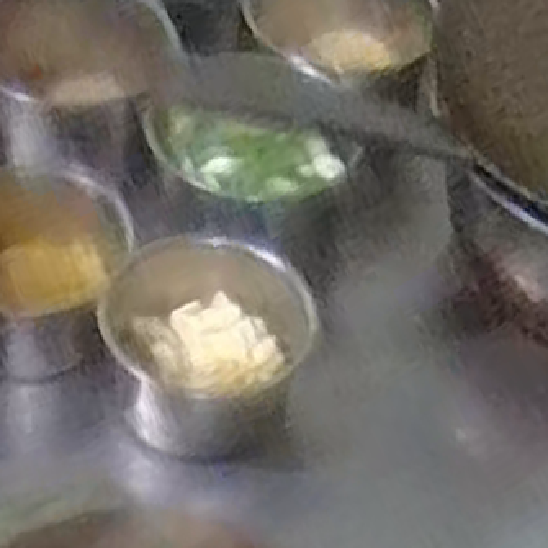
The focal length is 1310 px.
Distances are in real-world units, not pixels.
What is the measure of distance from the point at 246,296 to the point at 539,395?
0.677ft

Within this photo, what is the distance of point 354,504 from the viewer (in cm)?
83.2

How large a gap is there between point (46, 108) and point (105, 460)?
288 millimetres

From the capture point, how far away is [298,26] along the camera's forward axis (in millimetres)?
1104

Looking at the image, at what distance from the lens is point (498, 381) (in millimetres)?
880

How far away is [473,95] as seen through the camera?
0.910 metres

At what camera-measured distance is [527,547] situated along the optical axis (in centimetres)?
83.9

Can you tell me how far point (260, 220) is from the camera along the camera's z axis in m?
0.942

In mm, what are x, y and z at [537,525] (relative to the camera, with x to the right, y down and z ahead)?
(166, 158, 841)

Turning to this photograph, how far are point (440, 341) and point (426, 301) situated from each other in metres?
0.031

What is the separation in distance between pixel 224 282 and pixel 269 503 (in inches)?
5.97

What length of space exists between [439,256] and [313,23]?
0.923 feet

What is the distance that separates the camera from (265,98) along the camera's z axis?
956 mm

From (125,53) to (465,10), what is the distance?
29.2 cm

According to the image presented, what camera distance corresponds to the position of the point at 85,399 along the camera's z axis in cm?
85.2

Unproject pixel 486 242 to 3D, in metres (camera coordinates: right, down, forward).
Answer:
(0.147, -0.022, 0.905)

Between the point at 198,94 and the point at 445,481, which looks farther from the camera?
the point at 198,94

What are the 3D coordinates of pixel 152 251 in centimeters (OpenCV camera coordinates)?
(-7.9, -1.5, 86.0)

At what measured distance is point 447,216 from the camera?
36.86 inches
